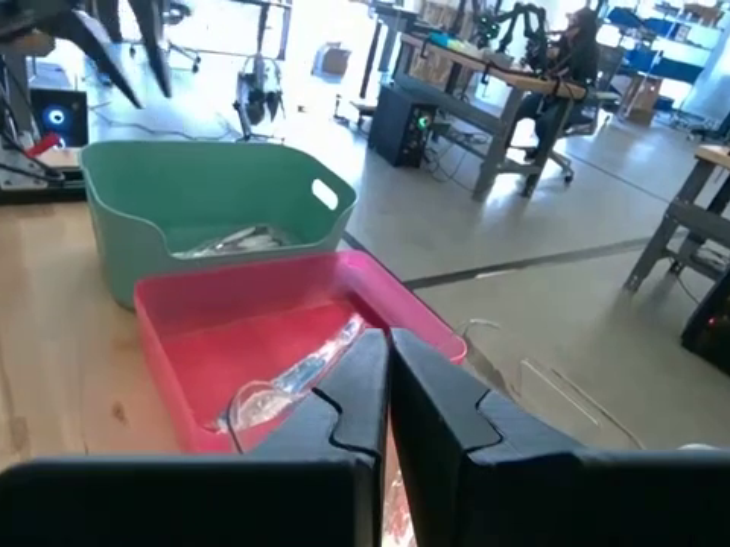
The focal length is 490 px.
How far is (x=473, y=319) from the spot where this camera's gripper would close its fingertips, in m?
2.144

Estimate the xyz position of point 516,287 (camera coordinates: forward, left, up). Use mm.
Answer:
(2516, -758, -72)

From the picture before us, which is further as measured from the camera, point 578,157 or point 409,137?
point 578,157

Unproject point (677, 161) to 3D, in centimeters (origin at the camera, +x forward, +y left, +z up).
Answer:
(512.8, -319.9, 114.6)

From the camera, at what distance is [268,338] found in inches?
19.68

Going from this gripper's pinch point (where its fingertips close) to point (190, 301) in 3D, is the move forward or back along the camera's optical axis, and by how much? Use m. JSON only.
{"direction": "forward", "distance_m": 0.356}

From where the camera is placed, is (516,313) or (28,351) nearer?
(28,351)

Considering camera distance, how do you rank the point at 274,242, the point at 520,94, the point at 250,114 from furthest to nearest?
the point at 250,114, the point at 520,94, the point at 274,242

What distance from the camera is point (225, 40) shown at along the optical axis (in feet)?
13.674

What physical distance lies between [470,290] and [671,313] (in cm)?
116.1

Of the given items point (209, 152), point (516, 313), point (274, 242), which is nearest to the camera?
point (209, 152)

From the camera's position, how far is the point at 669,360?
227.0cm

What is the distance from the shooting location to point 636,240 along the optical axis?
3481mm

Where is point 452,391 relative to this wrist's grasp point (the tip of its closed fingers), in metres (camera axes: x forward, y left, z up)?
(-0.033, -0.006, 0.000)

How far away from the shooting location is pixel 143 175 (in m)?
0.559

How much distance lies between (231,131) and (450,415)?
350.2 centimetres

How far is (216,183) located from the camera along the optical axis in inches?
24.26

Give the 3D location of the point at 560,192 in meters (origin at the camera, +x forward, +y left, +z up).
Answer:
(4.041, -1.576, 0.658)

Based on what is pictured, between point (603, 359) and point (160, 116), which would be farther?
point (160, 116)

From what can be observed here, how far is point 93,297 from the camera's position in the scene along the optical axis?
0.488m

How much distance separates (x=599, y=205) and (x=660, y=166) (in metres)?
1.643

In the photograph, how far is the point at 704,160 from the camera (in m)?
2.390

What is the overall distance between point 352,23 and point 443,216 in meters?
2.276

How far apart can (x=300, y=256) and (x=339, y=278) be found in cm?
6.7

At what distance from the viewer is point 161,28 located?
1.147 ft

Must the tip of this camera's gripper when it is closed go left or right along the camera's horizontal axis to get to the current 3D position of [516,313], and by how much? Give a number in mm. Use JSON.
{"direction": "right", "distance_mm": 691}

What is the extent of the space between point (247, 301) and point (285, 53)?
4246 mm
